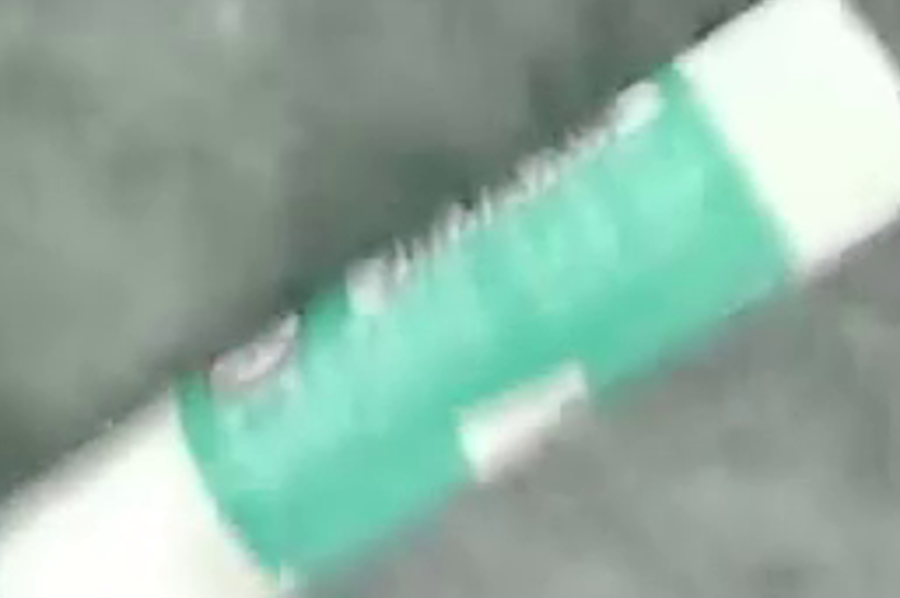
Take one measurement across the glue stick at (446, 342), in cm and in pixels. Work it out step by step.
True span ~ 2.1 cm
Edges: (386, 250), (522, 458)
Span in pixels = sqrt((522 - 386)**2 + (458 - 250)**2) = 249 px
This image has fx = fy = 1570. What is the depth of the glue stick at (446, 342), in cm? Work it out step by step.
Distance = focal length * true span / span in pixels = 1570 * 2.1 / 249 = 13.2 cm
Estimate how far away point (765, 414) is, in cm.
14.4
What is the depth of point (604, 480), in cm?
14.7
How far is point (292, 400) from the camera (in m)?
0.130
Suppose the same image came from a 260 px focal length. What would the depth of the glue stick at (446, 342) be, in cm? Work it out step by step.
Distance = focal length * true span / span in pixels = 260 * 2.1 / 249 = 2.2 cm
